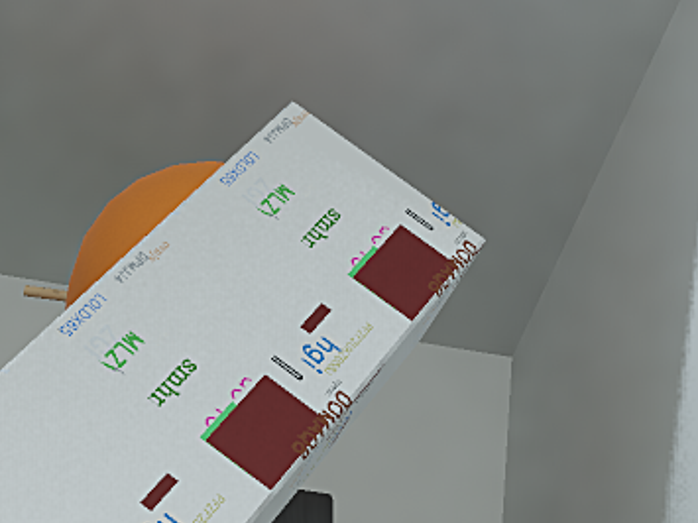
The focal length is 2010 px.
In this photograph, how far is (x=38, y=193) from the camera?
1.803ft

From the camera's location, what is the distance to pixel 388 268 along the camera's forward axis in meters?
0.39

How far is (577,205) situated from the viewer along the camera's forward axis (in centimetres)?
52.9

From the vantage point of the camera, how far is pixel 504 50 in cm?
47.5

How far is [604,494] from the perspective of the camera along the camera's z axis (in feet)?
1.48

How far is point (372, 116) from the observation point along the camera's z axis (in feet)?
1.65

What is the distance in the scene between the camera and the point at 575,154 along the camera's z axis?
509mm

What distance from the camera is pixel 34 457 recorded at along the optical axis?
0.32 m
